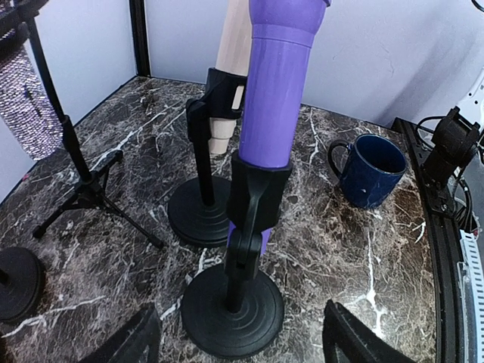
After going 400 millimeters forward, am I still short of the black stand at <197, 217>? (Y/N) N
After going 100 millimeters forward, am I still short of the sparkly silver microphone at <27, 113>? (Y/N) N
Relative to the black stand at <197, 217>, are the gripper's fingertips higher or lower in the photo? The gripper's fingertips are lower in the photo.
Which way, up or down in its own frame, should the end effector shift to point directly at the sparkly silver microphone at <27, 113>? Move the gripper up.
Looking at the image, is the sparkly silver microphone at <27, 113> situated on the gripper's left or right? Hmm, left.
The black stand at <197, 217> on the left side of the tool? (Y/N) Y
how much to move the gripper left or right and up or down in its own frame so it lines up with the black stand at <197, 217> Move the gripper 51 millimeters left and 84 millimeters down.
